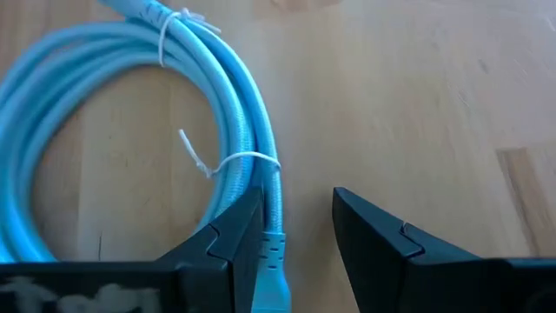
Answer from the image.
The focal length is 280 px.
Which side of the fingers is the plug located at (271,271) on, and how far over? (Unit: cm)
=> Left 1.2 centimeters.
